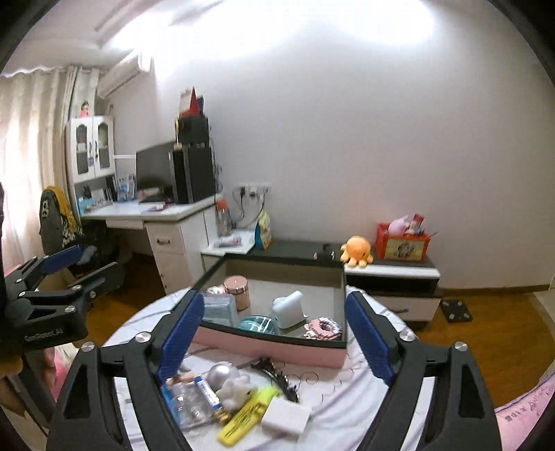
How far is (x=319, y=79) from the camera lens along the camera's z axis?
1.083 meters

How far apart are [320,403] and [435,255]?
5.093ft

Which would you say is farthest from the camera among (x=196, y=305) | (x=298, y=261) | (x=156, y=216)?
(x=156, y=216)

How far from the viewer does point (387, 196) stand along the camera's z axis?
1.240m

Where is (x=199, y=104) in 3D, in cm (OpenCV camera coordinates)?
(-50.6, -91.7, 120.3)

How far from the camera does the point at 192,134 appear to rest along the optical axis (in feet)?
3.910

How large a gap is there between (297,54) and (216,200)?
1.199 meters

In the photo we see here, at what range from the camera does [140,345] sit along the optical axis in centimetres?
6.6

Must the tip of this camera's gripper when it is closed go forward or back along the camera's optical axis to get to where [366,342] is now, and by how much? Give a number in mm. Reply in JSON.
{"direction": "back", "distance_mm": 42}

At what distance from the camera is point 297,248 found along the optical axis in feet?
4.569

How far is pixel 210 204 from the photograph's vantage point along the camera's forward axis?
55.52 inches

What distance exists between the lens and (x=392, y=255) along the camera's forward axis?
114.8 centimetres

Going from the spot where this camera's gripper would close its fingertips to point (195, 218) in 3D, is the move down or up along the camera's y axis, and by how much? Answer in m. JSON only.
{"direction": "up", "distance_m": 0.159}

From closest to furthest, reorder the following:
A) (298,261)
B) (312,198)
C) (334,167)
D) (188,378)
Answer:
1. (188,378)
2. (298,261)
3. (334,167)
4. (312,198)

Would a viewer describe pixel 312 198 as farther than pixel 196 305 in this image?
Yes

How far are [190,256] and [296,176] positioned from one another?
84.4cm

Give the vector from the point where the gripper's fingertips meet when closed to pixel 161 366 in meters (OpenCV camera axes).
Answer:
(-0.044, 0.013, -0.066)

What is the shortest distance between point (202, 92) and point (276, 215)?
1.138m

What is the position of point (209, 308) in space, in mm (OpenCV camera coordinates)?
(-104, 116, 329)

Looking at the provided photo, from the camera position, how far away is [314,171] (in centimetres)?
132.8

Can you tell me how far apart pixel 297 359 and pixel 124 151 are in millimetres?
2452

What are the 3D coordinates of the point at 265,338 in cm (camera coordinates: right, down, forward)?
(-1.0, 13.8, 27.2)

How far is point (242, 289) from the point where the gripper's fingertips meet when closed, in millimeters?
269

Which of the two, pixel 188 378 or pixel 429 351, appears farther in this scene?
pixel 188 378

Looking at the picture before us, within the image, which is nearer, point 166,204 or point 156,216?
point 156,216

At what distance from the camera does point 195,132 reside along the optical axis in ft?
3.978

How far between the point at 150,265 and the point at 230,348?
2203 mm
